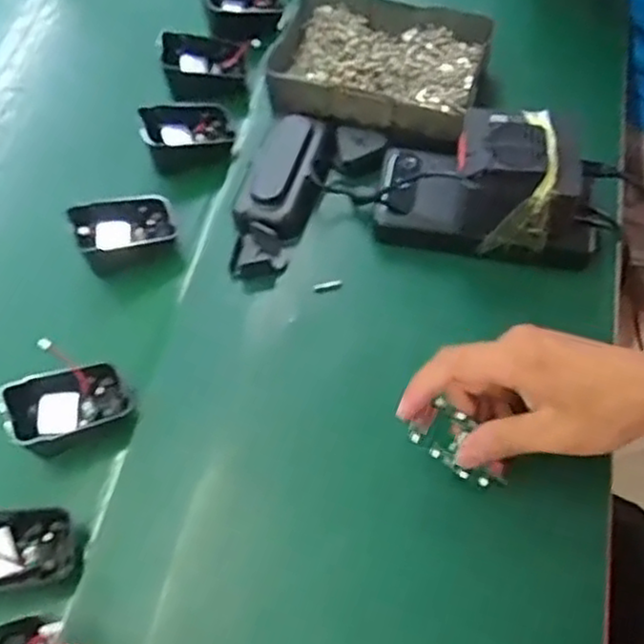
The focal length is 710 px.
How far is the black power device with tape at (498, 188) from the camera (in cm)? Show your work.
Edges: (373, 229), (596, 229)
Actual size ≈ 15.3 cm
Size in pixels = 596 - 373 = 223 px
Depth = focal length × actual size / size in pixels = 710 × 15.3 / 223 = 48.7 cm
